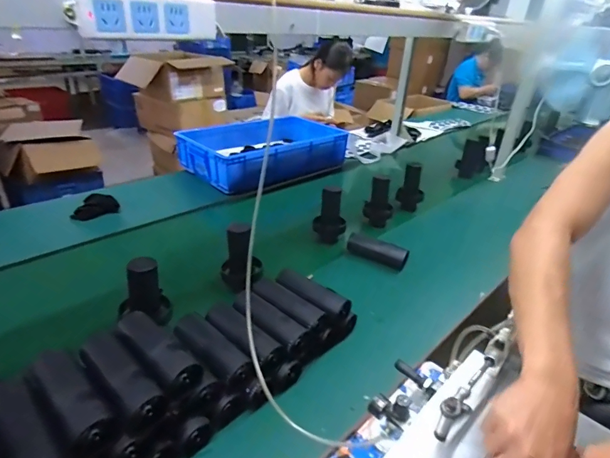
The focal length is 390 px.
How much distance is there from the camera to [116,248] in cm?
115.9

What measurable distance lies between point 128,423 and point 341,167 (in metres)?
1.434

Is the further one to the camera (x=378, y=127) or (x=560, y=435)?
(x=378, y=127)

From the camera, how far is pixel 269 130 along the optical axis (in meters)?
1.928

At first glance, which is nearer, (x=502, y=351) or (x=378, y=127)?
(x=502, y=351)

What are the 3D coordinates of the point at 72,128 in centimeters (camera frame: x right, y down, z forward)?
(-147.9, -63.6, 245.0)

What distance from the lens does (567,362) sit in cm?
41.5

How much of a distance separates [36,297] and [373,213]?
3.323ft

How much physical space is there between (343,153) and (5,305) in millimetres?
1349

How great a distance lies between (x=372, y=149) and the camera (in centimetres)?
197.8

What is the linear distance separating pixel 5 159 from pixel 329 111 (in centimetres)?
177.3

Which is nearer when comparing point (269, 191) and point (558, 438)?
point (558, 438)

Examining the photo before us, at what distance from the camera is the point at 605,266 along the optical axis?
27.00 inches

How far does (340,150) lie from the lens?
5.790 feet

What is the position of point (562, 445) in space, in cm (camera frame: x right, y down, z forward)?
(25.4, 21.4, 38.0)

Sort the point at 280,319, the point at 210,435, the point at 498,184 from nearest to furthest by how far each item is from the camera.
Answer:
the point at 210,435 < the point at 280,319 < the point at 498,184

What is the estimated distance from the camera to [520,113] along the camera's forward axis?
1595 mm

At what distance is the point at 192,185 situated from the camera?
146.1 cm

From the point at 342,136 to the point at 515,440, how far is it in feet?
4.887

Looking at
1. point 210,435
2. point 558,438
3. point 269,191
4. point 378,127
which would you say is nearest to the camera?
point 558,438

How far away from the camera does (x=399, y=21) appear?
67.98 inches

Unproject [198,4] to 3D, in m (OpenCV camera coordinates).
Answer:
(-0.143, -0.300, 0.515)

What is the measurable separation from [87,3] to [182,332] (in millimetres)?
498
